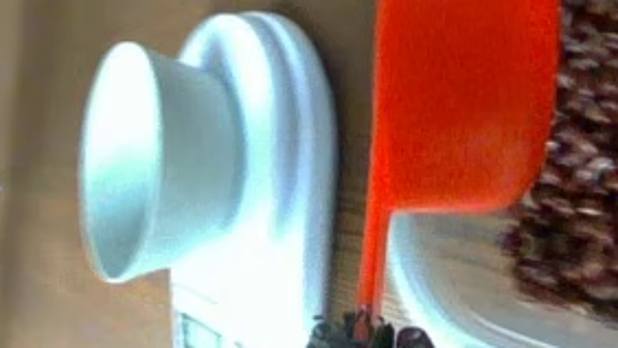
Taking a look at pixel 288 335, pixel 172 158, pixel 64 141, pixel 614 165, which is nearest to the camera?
pixel 614 165

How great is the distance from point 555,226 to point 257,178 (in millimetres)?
188

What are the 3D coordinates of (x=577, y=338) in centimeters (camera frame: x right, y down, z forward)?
(6.2, 3.8, 16.3)

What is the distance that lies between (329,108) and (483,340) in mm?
188

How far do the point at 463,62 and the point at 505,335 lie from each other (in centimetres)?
9.8

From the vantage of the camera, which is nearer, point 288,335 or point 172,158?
point 172,158

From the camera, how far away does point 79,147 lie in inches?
30.45

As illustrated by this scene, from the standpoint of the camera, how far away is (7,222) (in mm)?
1090

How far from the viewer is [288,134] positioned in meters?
0.34

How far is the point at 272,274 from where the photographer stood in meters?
0.36

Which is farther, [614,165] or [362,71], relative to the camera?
[362,71]

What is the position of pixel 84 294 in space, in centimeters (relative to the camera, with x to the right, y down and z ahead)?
(-21.5, 11.4, 73.0)

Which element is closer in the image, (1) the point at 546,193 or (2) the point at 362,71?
(1) the point at 546,193

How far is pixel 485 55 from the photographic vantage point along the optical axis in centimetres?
9.6

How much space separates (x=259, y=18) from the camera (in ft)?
1.21

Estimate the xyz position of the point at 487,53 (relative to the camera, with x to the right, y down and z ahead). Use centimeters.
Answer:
(2.5, -1.7, 9.6)

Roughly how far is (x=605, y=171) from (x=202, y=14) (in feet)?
1.29

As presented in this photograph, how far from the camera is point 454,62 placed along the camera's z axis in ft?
0.32

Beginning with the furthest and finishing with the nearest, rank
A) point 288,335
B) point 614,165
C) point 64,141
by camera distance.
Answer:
1. point 64,141
2. point 288,335
3. point 614,165

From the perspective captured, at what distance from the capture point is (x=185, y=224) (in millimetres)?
338

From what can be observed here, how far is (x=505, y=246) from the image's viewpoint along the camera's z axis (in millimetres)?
187

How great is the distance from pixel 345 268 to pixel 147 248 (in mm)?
91

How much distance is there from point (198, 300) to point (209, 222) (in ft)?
0.36
